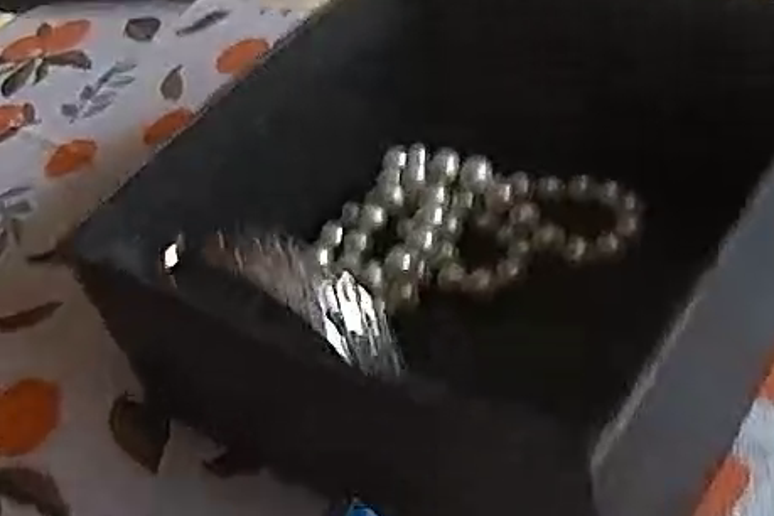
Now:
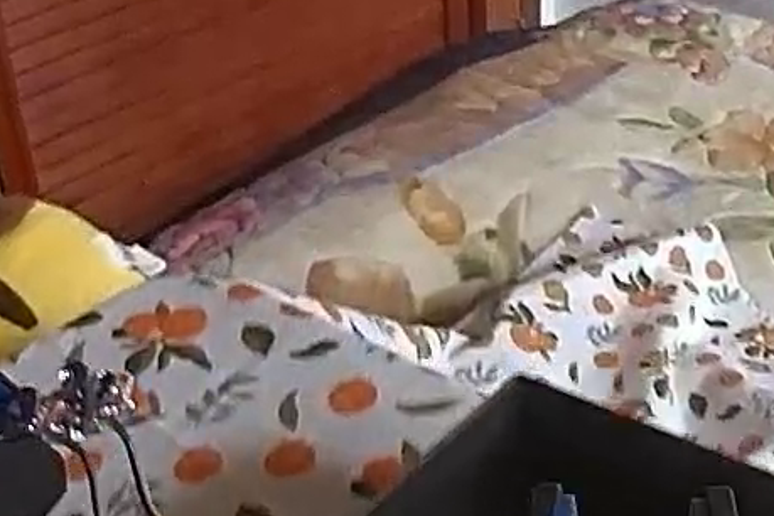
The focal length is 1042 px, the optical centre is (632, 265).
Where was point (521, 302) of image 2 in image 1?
hidden
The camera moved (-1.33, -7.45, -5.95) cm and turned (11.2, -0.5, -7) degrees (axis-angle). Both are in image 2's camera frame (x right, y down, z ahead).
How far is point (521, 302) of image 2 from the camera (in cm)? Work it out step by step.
In image 1: hidden, so can't triangulate
Depth ~ 81.9 cm
